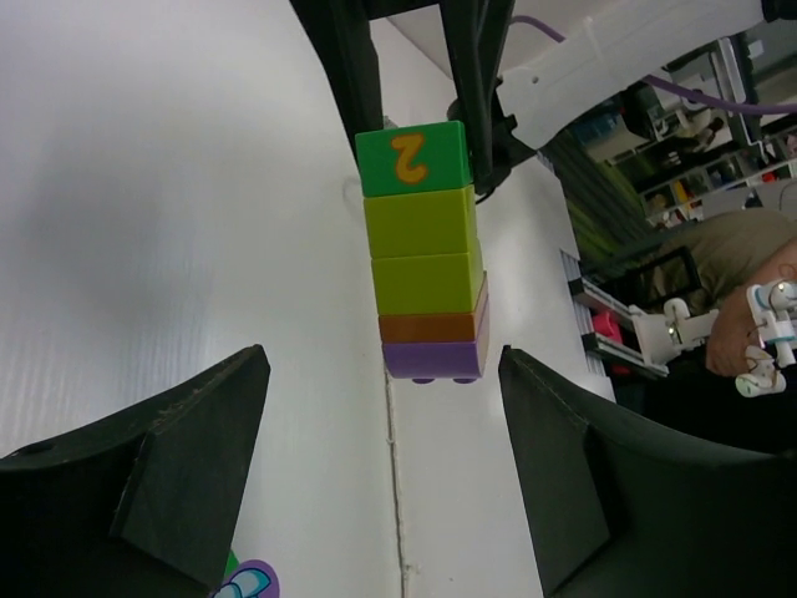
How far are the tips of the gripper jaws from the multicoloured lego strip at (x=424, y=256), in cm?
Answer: 3.5 centimeters
